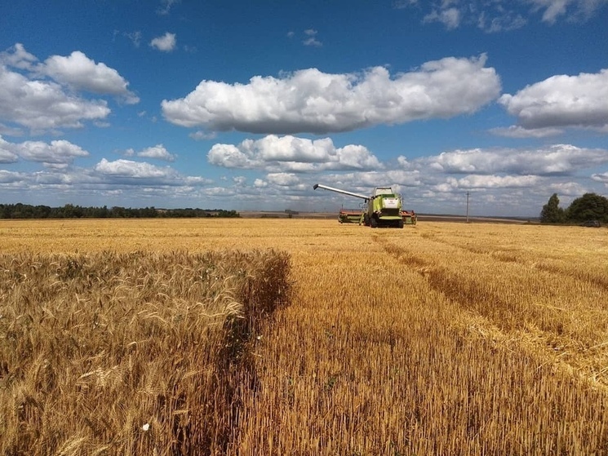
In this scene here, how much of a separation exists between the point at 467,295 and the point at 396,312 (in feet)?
8.53

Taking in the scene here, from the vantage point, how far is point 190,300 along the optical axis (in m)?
3.90

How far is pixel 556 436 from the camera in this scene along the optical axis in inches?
118

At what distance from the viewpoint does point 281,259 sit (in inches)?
373

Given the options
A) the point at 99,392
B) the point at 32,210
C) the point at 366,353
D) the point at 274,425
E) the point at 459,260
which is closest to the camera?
the point at 99,392

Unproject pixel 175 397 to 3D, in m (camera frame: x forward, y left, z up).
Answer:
(2.32, 0.76, -1.01)

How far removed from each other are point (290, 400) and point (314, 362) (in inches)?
35.2

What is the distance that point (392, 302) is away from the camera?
7474 millimetres

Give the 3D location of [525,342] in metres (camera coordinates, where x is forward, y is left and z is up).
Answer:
(5.68, -3.20, -1.66)

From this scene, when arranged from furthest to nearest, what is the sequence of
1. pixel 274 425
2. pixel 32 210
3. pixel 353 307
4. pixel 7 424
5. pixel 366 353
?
1. pixel 32 210
2. pixel 353 307
3. pixel 366 353
4. pixel 274 425
5. pixel 7 424

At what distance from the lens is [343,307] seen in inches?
277

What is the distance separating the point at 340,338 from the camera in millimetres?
4995

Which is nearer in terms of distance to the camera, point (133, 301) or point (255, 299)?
point (133, 301)

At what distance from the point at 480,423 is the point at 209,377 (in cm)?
216

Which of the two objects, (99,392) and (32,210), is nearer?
(99,392)

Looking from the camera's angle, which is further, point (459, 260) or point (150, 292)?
point (459, 260)

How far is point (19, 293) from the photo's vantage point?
400cm

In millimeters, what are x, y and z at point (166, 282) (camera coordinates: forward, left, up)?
(4877, 1703, -682)

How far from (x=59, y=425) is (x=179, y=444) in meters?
0.72

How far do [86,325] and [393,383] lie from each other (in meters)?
2.69

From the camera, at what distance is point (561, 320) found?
650cm

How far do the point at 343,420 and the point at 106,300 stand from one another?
2.54m

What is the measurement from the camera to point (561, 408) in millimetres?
3415
